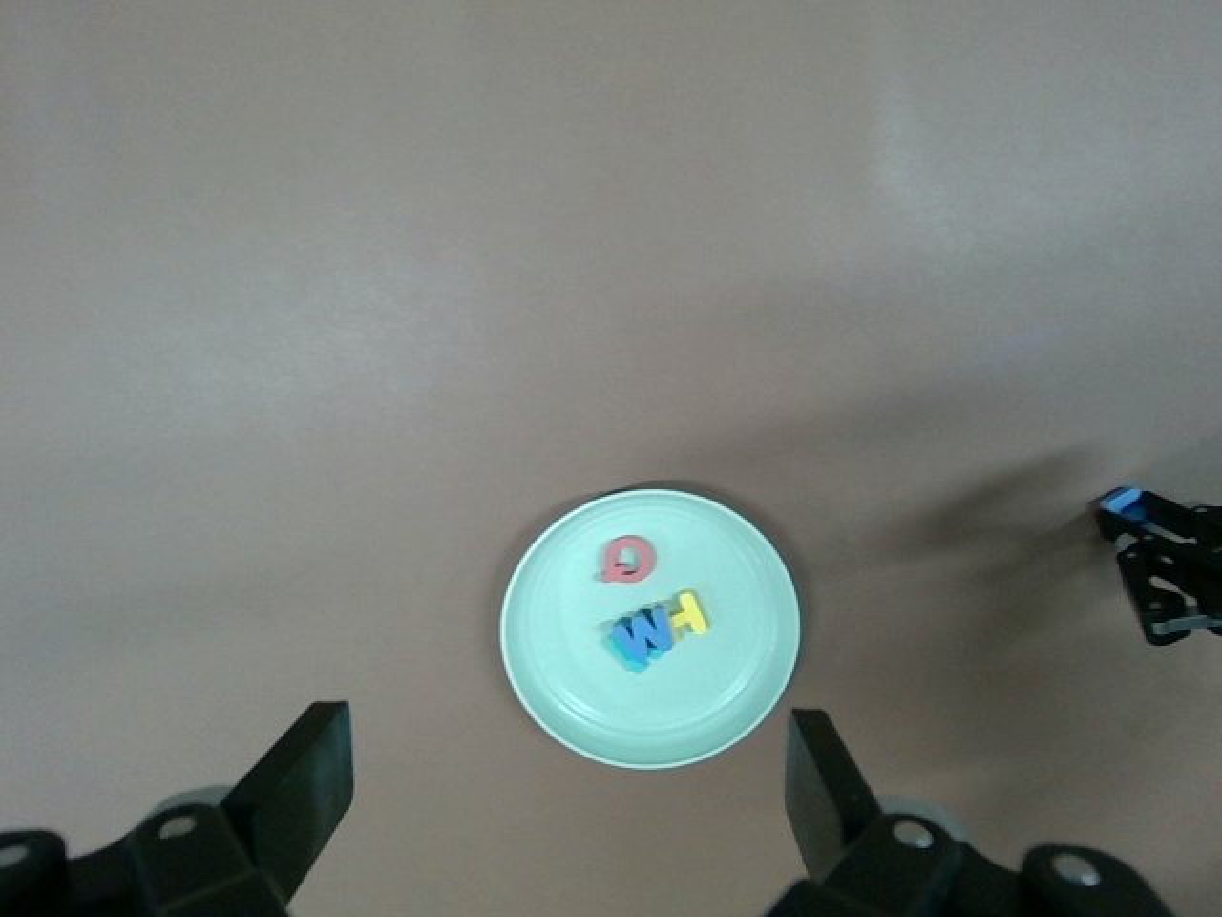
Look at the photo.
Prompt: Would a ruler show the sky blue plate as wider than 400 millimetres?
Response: nope

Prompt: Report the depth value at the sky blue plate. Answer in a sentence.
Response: The z-distance from the camera to the sky blue plate is 525 millimetres.

